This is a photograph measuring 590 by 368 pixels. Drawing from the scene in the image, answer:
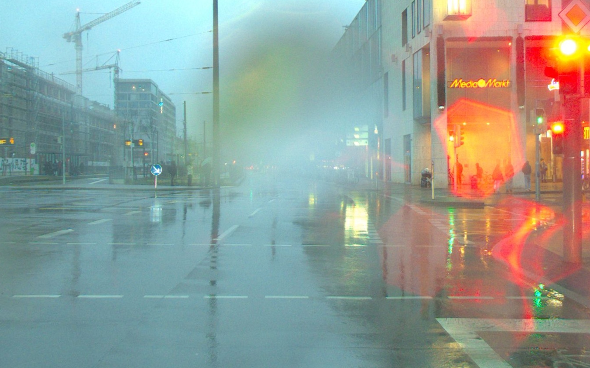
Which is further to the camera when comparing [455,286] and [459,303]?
[455,286]

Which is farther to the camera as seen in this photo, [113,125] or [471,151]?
[471,151]

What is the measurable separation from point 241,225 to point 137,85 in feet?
79.0

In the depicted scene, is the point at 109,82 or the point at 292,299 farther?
the point at 109,82

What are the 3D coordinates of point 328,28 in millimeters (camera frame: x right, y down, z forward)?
(2654, -11839, 55727)

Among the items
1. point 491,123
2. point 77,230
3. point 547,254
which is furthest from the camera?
point 491,123

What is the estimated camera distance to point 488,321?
684cm

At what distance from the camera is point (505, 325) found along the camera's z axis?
6.78 meters

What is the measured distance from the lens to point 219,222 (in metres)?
45.7

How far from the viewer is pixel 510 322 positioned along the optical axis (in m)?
6.88

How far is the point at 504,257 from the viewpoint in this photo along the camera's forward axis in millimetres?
11393

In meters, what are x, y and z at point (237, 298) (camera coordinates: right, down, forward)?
(-0.63, 1.22, 7.85)

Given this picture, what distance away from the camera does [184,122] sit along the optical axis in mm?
39461

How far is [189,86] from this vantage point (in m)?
39.2

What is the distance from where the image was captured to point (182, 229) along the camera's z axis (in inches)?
1551

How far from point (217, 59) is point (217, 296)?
127 feet

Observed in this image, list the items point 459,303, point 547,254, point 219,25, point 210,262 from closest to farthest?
point 459,303
point 210,262
point 547,254
point 219,25

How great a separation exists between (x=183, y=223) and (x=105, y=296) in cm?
3204

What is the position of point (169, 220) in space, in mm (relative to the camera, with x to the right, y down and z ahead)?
(-6993, 1936, 39558)

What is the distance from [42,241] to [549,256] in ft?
29.5

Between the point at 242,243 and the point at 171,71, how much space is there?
34373 mm

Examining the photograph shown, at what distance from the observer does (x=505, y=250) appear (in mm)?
12310

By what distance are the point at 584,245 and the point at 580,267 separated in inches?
98.8
